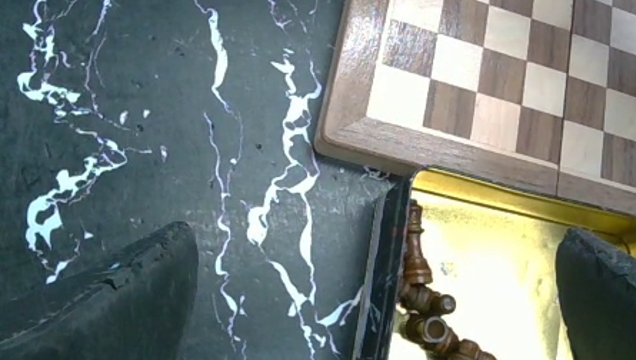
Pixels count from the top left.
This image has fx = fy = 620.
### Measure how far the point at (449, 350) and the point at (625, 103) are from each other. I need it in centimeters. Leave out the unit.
20

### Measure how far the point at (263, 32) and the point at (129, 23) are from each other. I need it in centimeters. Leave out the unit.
7

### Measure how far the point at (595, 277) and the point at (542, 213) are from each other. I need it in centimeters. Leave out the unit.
26

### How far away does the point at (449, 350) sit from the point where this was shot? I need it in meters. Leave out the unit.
0.33

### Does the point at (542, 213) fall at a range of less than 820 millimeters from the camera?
yes

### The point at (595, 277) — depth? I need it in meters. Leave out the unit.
0.12

